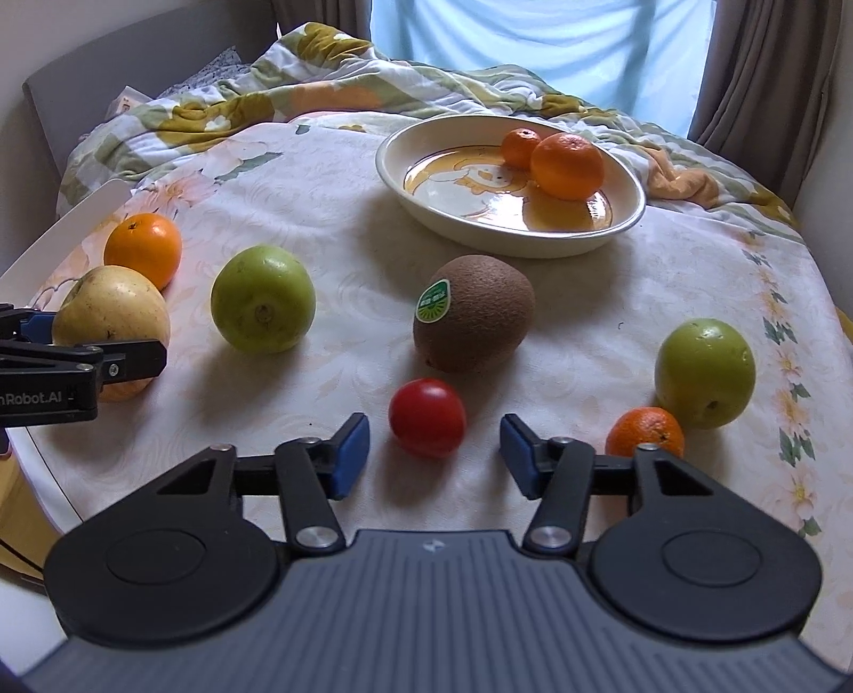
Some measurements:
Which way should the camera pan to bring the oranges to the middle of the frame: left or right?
right
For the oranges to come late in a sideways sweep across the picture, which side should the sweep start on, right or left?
left
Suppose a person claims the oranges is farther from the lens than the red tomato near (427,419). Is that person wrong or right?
right
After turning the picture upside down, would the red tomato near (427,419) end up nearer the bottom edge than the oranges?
no
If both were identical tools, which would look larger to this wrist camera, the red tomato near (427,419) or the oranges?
the red tomato
